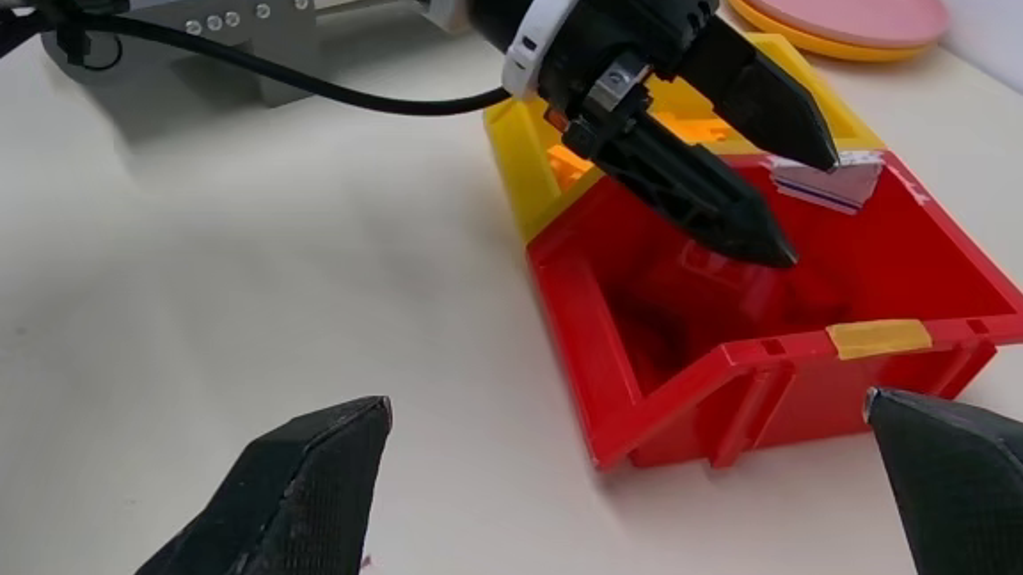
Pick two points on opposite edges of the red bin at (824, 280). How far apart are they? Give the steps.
Real span ≈ 17.8 cm
Edge pixels: (558, 351), (972, 242)
Apparent span = √((972 - 558)² + (351 - 242)²) = 428 px
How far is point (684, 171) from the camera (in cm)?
22.4
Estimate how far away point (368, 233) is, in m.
0.356
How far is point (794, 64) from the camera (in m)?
0.369
